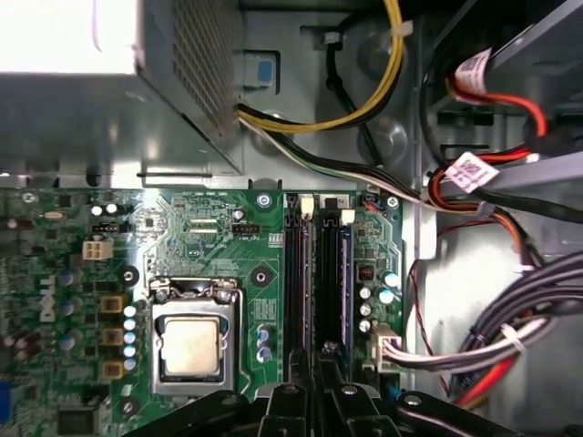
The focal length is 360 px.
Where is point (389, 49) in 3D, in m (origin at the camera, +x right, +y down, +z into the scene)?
(0.060, -0.105, 0.216)

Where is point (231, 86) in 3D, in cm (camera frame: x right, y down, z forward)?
(-2.8, -6.5, 17.0)

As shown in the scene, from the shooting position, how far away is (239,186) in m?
0.213

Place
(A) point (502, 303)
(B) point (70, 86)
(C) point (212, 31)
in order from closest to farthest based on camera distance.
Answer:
(B) point (70, 86), (C) point (212, 31), (A) point (502, 303)

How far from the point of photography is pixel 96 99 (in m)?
0.077

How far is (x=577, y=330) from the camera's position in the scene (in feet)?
0.747

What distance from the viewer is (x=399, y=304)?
0.203 metres

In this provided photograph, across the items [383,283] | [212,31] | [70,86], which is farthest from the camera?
[383,283]

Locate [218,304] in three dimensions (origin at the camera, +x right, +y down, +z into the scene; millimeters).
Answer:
(-40, 45, 200)

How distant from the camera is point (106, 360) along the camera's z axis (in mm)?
201

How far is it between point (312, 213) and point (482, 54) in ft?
0.351

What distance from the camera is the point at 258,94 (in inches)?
8.51

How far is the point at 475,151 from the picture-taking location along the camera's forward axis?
21.1cm

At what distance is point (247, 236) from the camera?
206mm

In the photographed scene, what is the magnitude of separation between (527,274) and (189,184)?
0.580 feet

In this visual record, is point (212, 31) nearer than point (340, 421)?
No

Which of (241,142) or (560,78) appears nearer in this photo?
(560,78)

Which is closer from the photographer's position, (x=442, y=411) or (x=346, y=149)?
(x=442, y=411)

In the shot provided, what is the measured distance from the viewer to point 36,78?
0.066 metres

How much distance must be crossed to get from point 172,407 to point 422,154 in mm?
206

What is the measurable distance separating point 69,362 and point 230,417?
0.159 metres

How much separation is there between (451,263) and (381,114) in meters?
0.101

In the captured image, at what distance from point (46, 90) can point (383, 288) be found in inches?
6.92
